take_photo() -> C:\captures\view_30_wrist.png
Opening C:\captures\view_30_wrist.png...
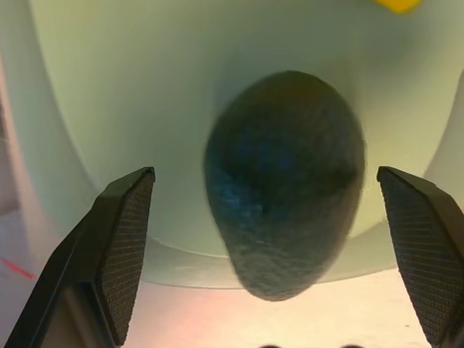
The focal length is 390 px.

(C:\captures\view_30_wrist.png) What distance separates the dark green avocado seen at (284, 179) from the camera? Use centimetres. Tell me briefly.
10.5 cm, roughly.
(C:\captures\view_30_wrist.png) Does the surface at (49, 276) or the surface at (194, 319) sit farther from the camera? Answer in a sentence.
My answer is the surface at (194, 319).
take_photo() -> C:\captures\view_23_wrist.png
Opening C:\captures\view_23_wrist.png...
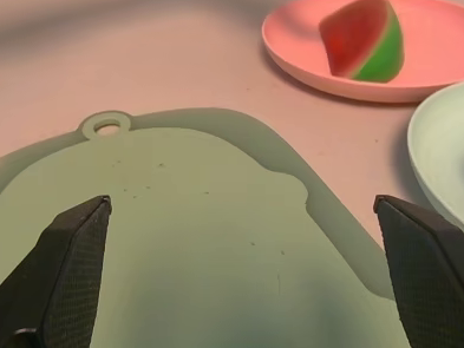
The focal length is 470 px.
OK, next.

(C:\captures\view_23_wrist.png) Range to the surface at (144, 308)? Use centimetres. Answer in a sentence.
The camera is 20.3 cm from the surface at (144, 308).
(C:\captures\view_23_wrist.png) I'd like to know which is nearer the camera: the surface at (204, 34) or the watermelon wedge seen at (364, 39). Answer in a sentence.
The watermelon wedge seen at (364, 39) sits closer.
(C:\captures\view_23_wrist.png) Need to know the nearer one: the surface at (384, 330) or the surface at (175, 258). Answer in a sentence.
The surface at (384, 330) sits closer.
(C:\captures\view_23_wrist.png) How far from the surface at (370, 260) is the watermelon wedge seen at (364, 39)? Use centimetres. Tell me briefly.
approx 21.8 cm
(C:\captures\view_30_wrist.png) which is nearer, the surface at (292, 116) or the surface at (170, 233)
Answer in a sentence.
The nearer one is the surface at (292, 116).
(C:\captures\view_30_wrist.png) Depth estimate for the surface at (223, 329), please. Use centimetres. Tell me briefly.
Looks like 19.5 cm.
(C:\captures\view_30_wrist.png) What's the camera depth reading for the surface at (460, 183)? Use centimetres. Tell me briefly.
Looks like 16.5 cm.
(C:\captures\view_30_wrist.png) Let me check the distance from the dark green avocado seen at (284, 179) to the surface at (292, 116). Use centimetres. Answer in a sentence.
I get 1.7 cm.
